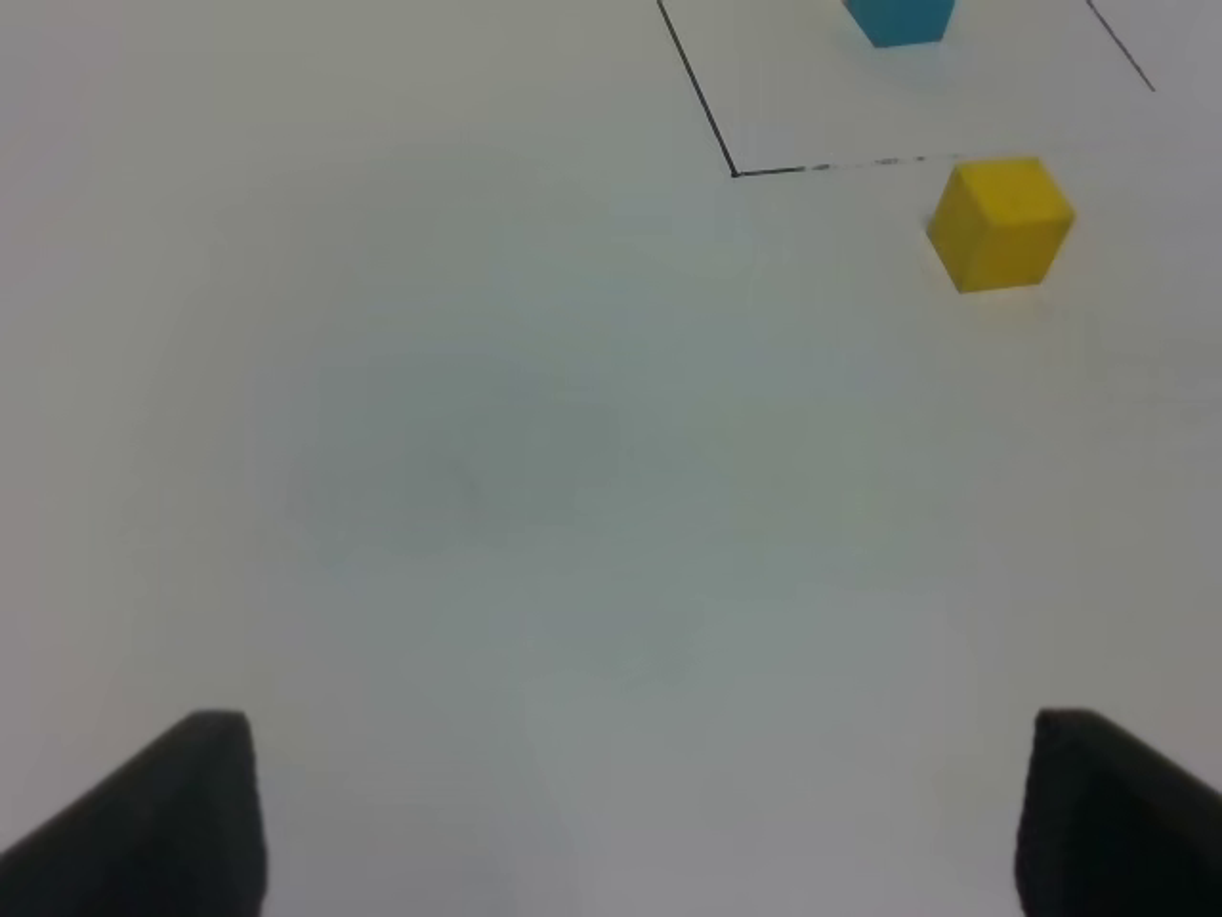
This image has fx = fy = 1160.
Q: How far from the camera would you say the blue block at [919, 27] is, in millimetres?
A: 611 millimetres.
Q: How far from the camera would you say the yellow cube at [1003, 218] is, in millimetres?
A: 479 millimetres.
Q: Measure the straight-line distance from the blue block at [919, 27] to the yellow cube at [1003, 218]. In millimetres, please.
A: 183 millimetres.
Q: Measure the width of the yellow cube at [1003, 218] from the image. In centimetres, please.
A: 6 centimetres.
